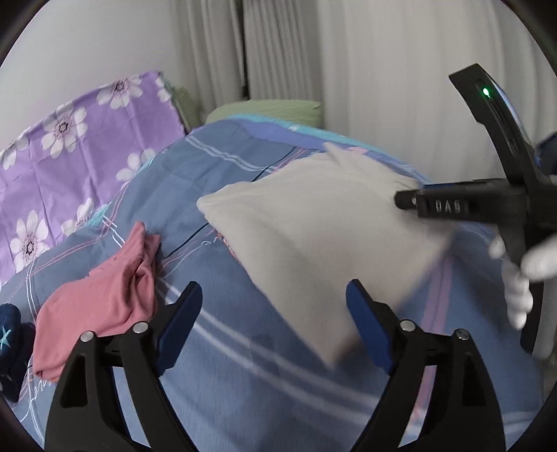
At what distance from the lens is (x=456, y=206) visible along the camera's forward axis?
0.099 metres

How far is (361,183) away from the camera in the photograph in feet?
0.785

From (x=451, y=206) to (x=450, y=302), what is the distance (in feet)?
0.344

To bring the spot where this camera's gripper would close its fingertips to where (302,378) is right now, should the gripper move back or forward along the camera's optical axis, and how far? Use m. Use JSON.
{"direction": "back", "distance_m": 0.019}

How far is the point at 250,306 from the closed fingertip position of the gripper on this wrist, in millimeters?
53

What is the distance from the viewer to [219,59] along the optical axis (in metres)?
0.837

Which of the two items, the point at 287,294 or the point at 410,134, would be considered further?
the point at 410,134

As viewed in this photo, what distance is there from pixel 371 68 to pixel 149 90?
0.988m

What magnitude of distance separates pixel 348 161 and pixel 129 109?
3.211 feet

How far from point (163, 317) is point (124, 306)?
5.00 inches

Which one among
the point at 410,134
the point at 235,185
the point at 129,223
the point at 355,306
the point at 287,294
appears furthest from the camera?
the point at 410,134

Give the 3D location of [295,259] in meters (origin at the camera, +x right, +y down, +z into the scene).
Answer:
(0.015, 0.026, 0.161)

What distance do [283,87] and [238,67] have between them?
30.7 cm

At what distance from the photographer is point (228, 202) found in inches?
10.85

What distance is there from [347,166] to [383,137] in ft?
1.952

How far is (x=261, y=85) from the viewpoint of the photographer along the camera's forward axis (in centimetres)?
83.5

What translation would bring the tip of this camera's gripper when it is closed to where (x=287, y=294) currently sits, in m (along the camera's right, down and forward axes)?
(0.008, 0.013, 0.010)

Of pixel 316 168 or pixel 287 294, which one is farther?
pixel 316 168

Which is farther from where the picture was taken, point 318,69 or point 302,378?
point 318,69

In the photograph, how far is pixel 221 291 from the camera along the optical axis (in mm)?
187

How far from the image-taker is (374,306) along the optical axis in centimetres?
8.4

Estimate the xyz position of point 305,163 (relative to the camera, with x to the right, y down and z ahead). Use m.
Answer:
(0.046, -0.097, 0.320)

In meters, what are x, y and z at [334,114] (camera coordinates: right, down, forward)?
(0.237, -0.448, 0.756)

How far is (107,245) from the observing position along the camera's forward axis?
0.398 metres

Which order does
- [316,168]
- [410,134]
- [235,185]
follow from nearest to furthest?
[316,168] → [235,185] → [410,134]

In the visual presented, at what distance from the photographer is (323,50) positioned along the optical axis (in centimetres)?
60.6

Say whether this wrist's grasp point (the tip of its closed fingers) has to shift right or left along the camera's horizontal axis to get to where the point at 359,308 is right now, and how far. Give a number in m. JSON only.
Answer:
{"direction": "right", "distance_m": 0.041}
